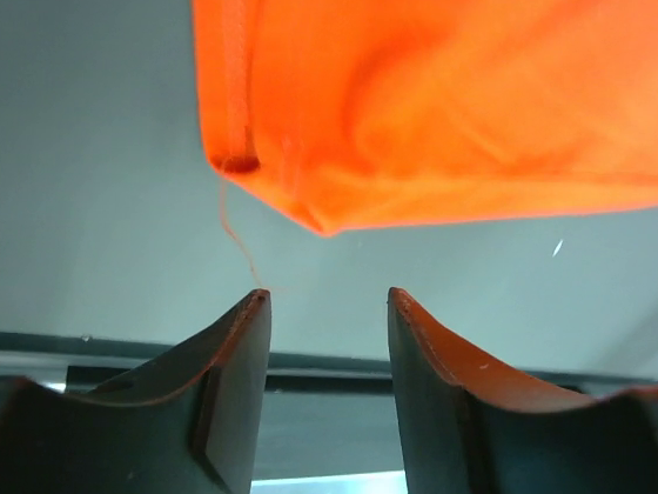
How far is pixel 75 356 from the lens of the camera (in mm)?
240

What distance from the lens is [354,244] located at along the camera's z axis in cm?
23.7

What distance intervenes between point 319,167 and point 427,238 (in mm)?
87

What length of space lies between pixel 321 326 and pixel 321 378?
58mm

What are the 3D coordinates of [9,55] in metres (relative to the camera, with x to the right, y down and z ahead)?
(-0.101, -0.060, 0.142)

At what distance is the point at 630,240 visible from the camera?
0.302 meters

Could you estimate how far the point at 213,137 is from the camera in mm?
175

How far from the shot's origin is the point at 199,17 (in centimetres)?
14.6

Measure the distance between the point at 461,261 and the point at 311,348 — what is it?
0.106 m

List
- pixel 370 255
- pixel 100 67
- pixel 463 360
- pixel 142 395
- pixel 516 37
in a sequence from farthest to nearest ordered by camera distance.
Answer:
pixel 370 255
pixel 516 37
pixel 100 67
pixel 463 360
pixel 142 395

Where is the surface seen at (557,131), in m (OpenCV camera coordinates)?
(0.108, -0.055, 0.216)

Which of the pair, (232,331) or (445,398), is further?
(232,331)

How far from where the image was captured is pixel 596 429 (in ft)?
0.128

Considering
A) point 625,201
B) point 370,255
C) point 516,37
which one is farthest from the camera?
point 625,201

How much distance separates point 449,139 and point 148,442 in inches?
7.11

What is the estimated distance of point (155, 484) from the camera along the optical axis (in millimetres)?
61

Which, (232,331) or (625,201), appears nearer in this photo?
(232,331)

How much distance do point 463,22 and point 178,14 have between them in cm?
10.1

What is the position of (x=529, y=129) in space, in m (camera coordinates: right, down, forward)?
(0.093, -0.054, 0.212)

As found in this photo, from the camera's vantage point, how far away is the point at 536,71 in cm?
19.0

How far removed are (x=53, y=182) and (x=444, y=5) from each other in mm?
160

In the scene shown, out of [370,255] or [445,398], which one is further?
[370,255]

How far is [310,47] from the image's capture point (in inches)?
6.32
